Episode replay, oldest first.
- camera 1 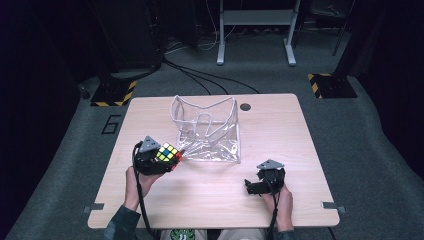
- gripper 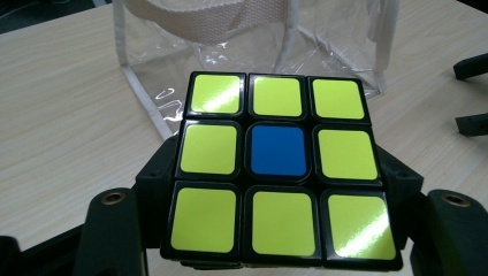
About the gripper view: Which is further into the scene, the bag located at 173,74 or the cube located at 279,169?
The bag.
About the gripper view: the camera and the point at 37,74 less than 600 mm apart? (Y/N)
Y.
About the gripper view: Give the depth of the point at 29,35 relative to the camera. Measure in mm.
~347 mm.
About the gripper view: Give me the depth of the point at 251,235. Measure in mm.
~64 mm.
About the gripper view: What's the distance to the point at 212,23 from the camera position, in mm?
~168 mm.
